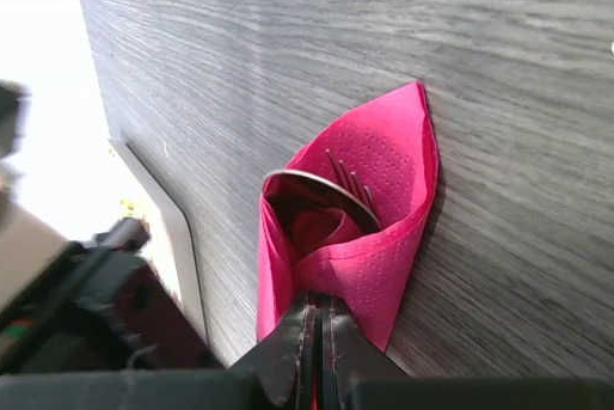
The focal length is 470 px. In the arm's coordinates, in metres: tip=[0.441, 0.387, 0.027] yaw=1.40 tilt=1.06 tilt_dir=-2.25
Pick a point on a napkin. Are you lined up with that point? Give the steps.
Napkin: pixel (382, 140)
Going straight down, the gripper lands at: (351, 296)
Offset right in the image ≈ 0.018 m
Offset up in the image ≈ 0.055 m
Image right, in the arm's axes = (cos(yaw), sin(yaw)) = (cos(1.40), sin(1.40)) = (0.170, 0.985)
Image up, in the arm's axes = (-sin(yaw), cos(yaw)) = (-0.985, 0.170)
Move = offset right · image right + offset up · image up = 0.018 · (0.170, 0.985) + 0.055 · (-0.985, 0.170) = (-0.051, 0.027) m
Target = tip + move = (0.441, 0.387) + (-0.051, 0.027) = (0.390, 0.414) m
Distance to move = √((-0.051)² + 0.027²) = 0.058 m
Lined up (within 0.02 m)? 0.058 ≥ 0.02, so no
